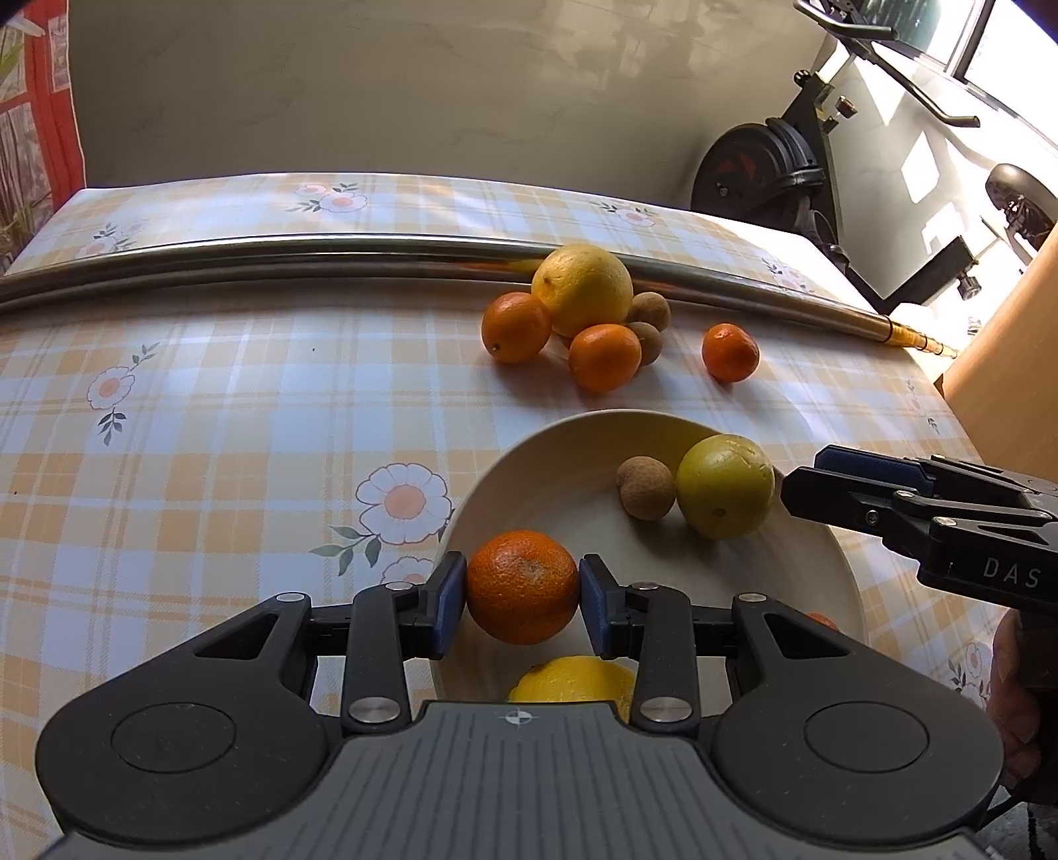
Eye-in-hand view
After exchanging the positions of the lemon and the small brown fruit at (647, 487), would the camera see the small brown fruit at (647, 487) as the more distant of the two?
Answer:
no
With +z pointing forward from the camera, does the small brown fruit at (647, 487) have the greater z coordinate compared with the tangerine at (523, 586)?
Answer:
yes
